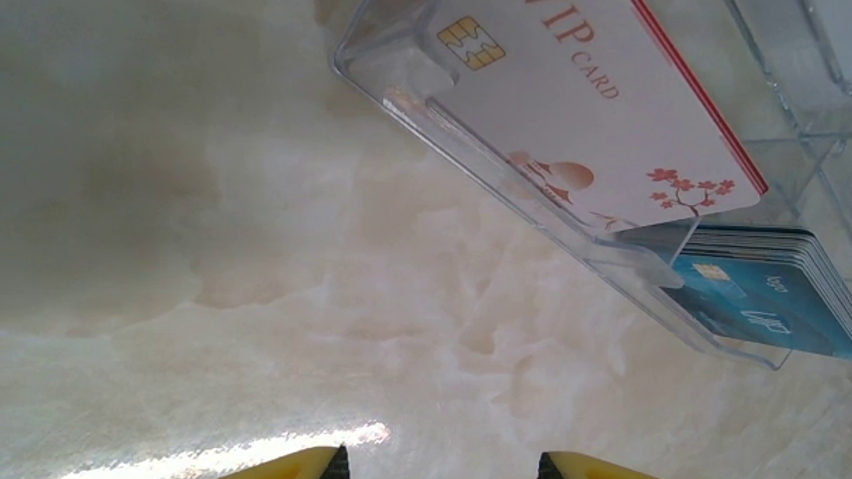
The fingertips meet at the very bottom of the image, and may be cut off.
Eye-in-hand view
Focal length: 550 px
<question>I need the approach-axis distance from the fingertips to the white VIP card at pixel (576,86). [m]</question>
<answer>0.044 m.</answer>
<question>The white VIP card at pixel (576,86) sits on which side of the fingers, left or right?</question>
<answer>Right.</answer>
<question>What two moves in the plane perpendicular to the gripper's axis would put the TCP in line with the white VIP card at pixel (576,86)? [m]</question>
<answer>Right by 0.025 m; up by 0.058 m.</answer>
